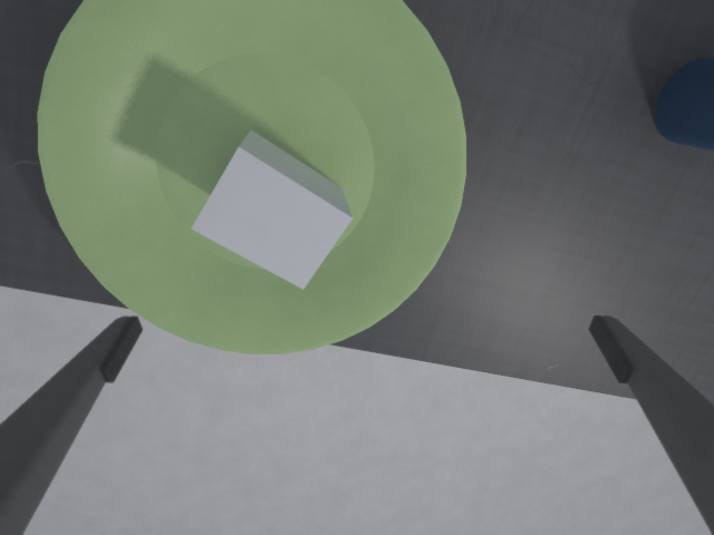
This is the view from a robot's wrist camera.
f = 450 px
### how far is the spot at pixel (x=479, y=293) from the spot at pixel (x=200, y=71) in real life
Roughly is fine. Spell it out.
One hundred seventy-five millimetres

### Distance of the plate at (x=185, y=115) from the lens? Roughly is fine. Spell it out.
One hundred ninety-three millimetres

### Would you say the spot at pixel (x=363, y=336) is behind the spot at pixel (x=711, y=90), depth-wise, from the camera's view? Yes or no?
Yes

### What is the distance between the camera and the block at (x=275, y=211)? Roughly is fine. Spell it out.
One hundred sixty-seven millimetres

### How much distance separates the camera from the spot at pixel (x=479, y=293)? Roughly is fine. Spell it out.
Two hundred fifty-one millimetres

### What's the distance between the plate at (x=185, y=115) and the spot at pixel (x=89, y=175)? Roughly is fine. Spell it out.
Forty-six millimetres

